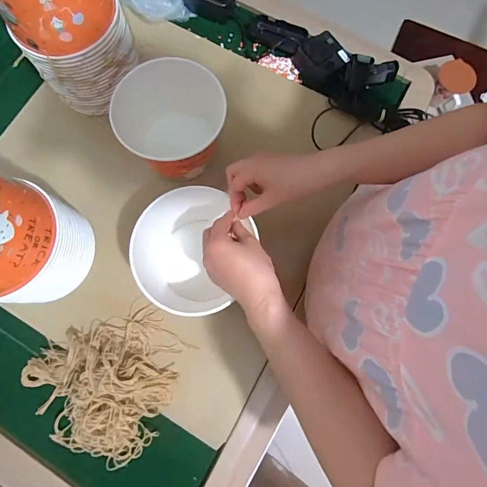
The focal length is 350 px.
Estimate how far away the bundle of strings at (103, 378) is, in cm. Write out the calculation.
Edge pixels: (50, 438), (176, 337)
Actual size ≈ 23.1 cm
Size in the image = sqrt((176 - 50)^2 + (438 - 337)^2) = 161 px
Depth = focal length * actual size / size in the image = 350 * 23.1 / 161 = 50.2 cm
